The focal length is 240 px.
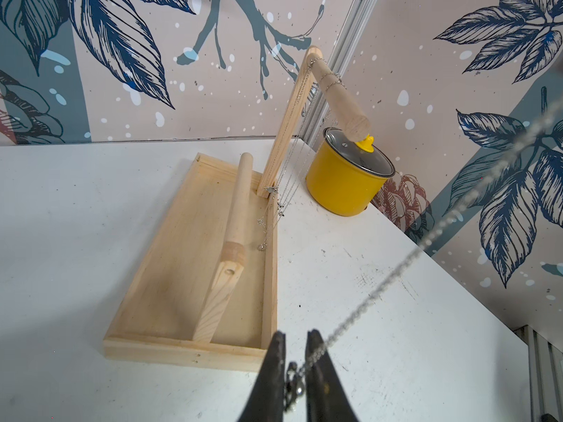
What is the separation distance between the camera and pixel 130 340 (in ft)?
0.683

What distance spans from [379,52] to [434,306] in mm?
569

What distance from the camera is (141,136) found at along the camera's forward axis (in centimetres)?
48.5

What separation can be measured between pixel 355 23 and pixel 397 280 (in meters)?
0.609

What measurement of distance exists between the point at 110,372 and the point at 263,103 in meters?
0.584

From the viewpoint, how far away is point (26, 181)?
1.042 ft

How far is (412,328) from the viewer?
1.222ft

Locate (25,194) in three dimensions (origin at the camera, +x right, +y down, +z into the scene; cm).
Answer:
(-30.9, -1.9, 30.6)

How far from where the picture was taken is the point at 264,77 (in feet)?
1.907

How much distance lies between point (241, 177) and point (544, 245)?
0.601 meters

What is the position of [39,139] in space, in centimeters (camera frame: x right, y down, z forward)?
(-37.8, -10.5, 39.3)

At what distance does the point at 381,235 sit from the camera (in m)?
0.533

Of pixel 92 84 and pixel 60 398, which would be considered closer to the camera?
pixel 60 398

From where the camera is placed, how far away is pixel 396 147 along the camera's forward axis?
0.601 metres

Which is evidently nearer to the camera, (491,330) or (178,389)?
(178,389)

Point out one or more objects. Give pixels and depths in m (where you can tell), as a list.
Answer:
- jewelry display stand (185,351): 0.220 m
- round crossbar (339,99): 0.177 m
- necklace (434,234)

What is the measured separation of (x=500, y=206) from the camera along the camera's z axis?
47.2 cm

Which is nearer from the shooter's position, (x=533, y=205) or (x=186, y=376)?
(x=186, y=376)
